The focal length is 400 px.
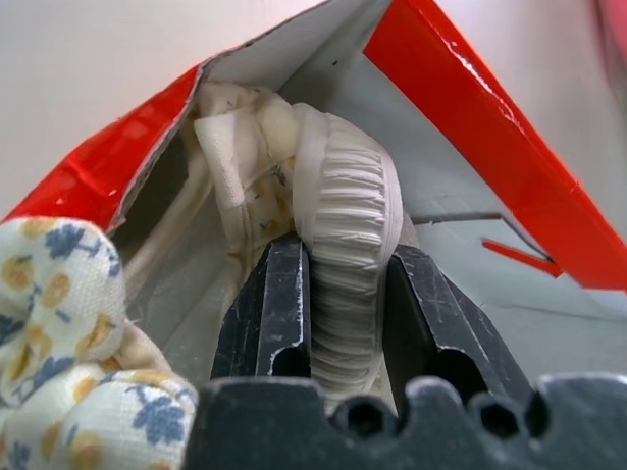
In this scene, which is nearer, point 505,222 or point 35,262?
point 35,262

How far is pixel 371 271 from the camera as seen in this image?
0.081 m

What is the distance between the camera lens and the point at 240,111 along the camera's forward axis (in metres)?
0.089

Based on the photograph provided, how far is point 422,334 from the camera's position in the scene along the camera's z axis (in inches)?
2.50

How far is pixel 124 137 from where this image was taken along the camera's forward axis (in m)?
0.069

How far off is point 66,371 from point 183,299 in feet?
0.150

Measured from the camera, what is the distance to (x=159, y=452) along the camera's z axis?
0.051 m

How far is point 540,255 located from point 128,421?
0.136 meters

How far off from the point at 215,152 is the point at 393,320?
0.165 ft

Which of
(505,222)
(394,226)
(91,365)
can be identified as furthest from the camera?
(505,222)

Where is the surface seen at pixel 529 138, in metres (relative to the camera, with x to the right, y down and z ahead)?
(0.055, -0.025, 0.102)

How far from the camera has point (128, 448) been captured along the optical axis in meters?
0.050

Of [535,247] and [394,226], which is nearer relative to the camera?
[394,226]

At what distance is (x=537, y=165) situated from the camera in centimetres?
10.7

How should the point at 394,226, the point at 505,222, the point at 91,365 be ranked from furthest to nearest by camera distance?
the point at 505,222
the point at 394,226
the point at 91,365

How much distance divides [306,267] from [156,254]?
1.64 inches

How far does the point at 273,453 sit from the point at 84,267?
0.121 ft

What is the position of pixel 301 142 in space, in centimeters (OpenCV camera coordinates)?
(-0.3, -2.0, 8.8)

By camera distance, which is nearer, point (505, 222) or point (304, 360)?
point (304, 360)

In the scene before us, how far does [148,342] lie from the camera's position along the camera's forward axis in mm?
65

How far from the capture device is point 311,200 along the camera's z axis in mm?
83

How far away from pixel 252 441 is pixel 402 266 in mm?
44

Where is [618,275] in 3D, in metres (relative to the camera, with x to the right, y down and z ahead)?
(0.098, 0.013, 0.129)
